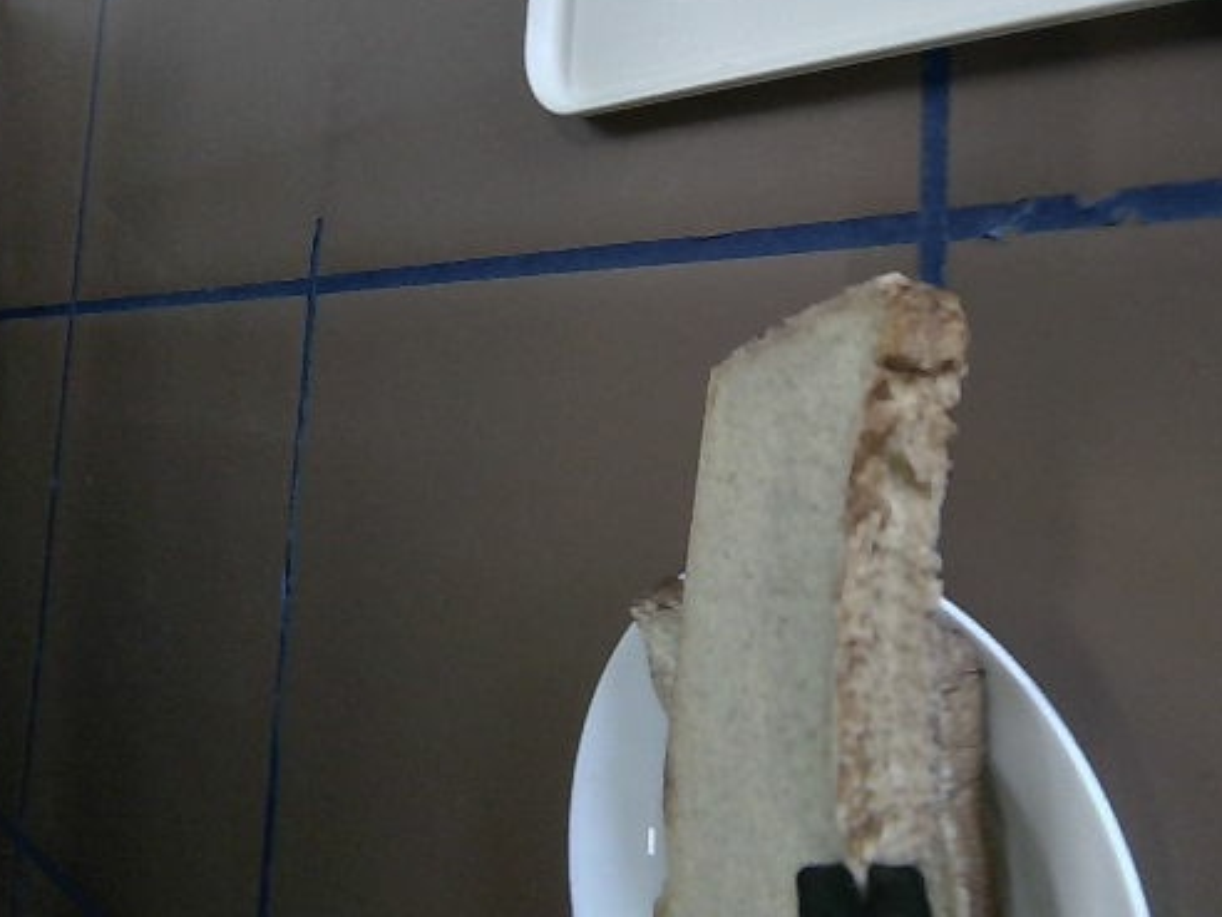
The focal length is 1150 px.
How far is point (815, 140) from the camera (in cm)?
38.3
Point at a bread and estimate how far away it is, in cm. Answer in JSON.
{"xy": [825, 704], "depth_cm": 15.3}
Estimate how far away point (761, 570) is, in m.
0.167
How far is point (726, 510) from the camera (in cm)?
17.6
